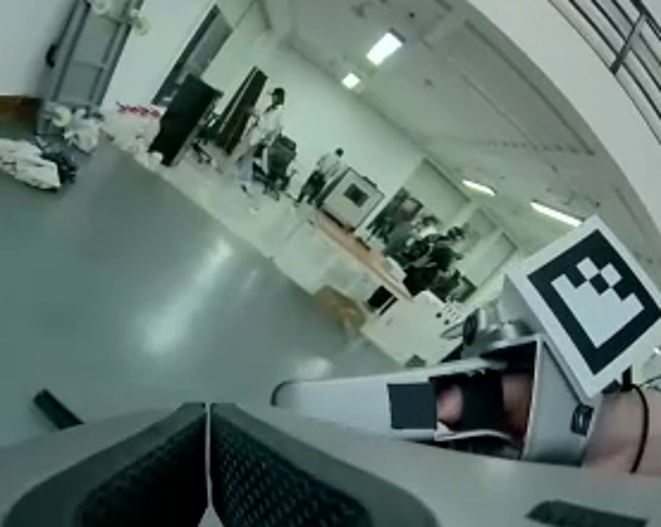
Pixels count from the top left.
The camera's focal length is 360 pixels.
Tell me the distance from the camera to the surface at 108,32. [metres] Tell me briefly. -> I'd say 1.78 m.
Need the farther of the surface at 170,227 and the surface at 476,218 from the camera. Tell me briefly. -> The surface at 476,218, I'd say.
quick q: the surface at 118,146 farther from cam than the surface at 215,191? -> Nope.
